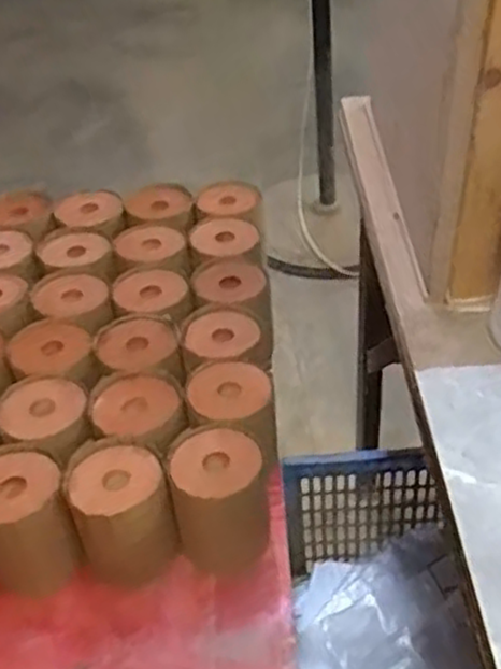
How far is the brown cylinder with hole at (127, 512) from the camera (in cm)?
71.5
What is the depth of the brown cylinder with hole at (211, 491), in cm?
73.4
